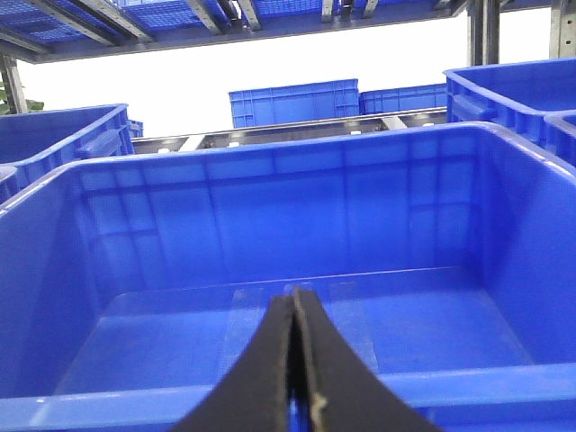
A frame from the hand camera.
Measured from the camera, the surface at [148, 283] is 507 mm away.
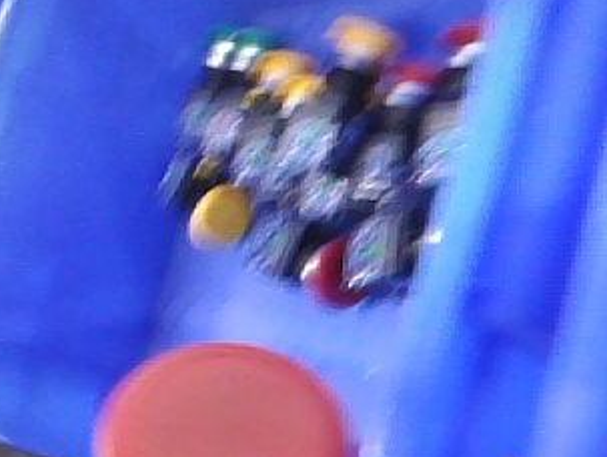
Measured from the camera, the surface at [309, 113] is 519 mm away.
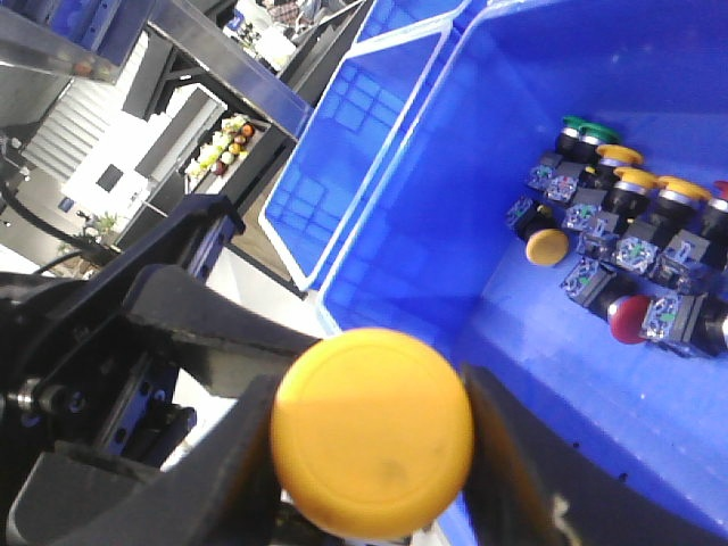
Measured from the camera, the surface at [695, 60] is 385 mm away.
